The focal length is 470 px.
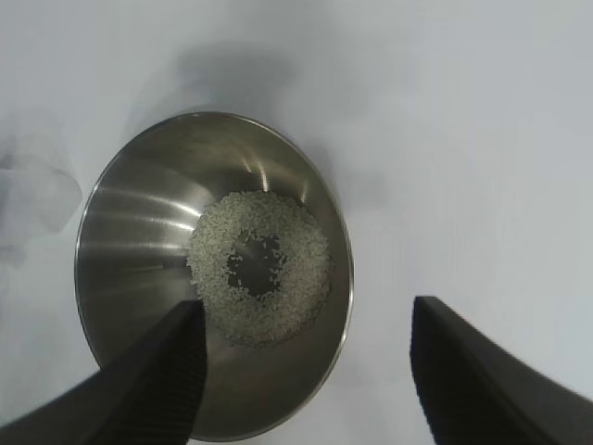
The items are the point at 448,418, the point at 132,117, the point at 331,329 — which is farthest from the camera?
the point at 132,117

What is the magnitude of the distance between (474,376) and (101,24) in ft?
1.531

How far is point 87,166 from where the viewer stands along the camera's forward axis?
435 millimetres

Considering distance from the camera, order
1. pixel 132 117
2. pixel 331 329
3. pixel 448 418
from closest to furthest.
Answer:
pixel 448 418 < pixel 331 329 < pixel 132 117

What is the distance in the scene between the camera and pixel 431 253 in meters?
0.340

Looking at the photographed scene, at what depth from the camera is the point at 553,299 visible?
1.033 feet

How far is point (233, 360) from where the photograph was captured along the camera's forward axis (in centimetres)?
35.4

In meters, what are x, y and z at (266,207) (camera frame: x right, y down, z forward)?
(-0.026, -0.004, 0.370)

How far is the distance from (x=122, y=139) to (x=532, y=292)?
35.1cm

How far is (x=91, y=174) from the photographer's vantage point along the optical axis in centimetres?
43.4

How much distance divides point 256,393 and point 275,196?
14.2cm

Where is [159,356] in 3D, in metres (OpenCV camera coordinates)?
(-0.026, 0.027, 0.090)

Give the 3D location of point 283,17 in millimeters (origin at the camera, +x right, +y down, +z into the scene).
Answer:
(-13, -159, 390)

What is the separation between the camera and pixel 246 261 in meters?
0.374

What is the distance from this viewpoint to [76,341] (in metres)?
0.422

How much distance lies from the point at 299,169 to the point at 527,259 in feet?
0.539

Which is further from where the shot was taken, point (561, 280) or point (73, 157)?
point (73, 157)

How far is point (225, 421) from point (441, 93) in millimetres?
268

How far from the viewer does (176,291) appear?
1.227ft

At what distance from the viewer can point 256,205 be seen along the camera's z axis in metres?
0.373

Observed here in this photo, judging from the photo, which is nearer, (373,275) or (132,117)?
(373,275)

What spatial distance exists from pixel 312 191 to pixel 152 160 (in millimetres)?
115

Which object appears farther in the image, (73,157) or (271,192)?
(73,157)
